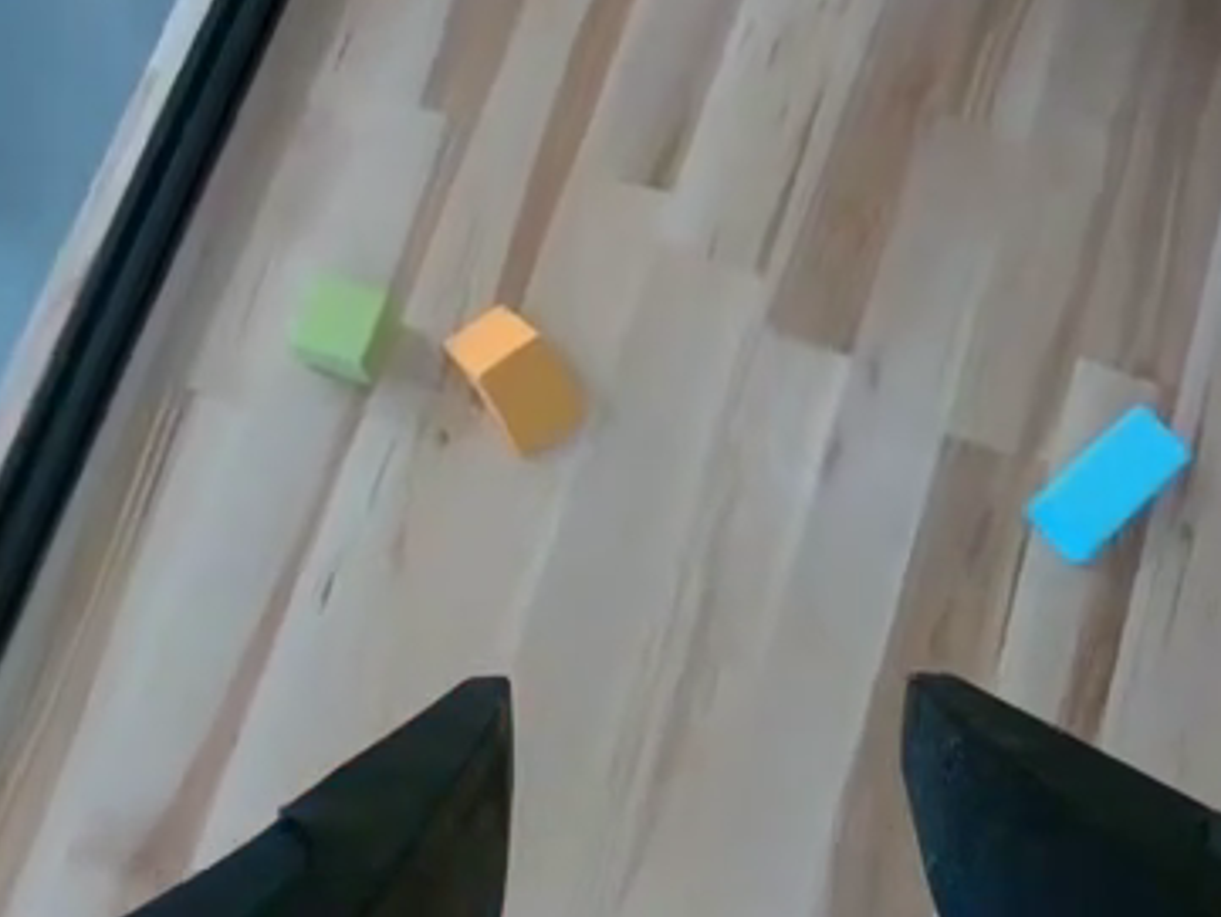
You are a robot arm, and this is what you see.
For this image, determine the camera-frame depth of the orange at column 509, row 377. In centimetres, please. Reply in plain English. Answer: Seen from the camera, the orange at column 509, row 377 lies at a depth of 41.3 cm.
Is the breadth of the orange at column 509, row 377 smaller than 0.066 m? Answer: yep
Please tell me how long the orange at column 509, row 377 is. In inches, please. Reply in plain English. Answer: The longest visible dimension of the orange at column 509, row 377 is 2.3 in.
